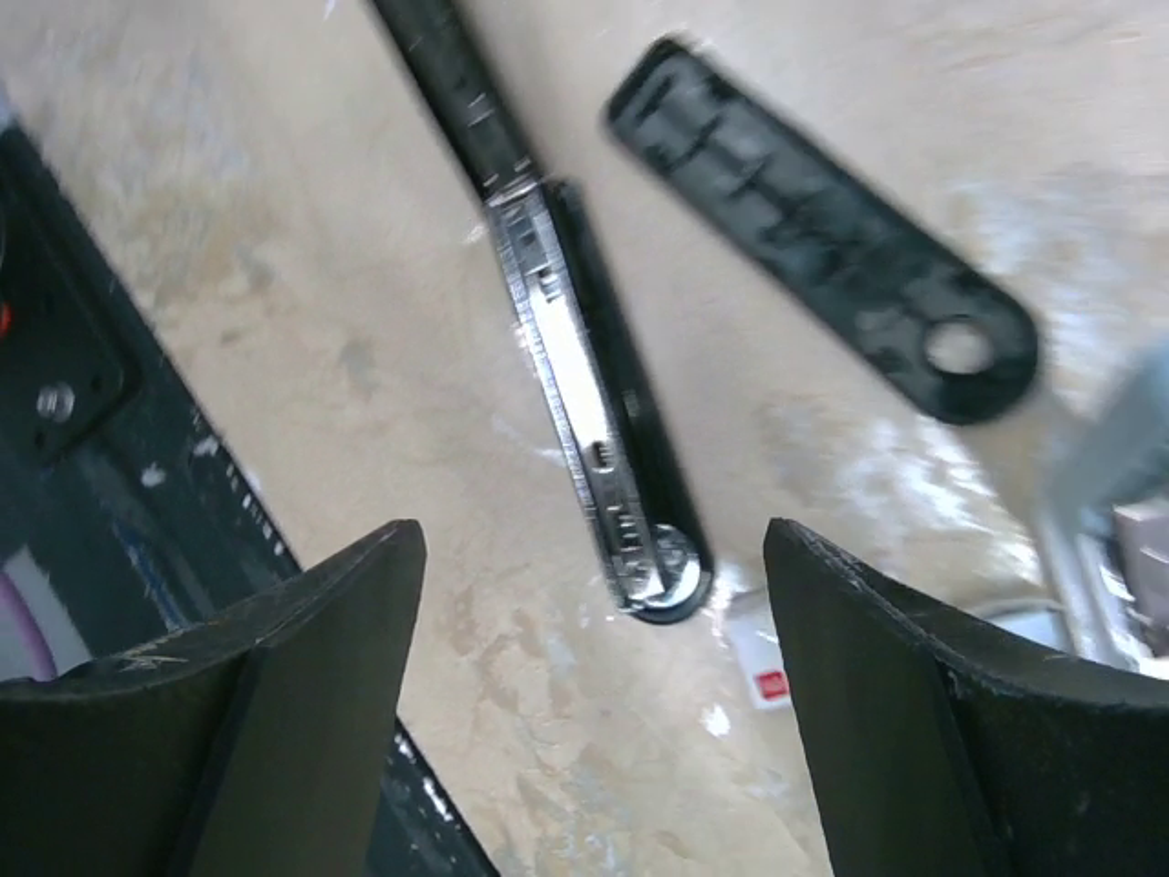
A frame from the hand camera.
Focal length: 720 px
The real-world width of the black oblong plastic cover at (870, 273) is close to 0.037 meters.
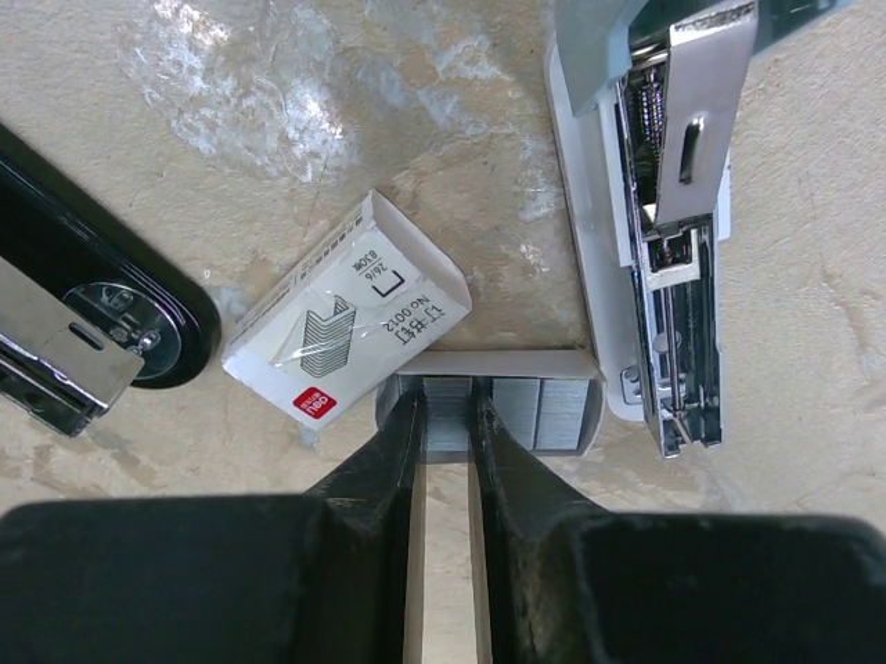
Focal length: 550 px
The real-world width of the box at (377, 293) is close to 0.034 meters.
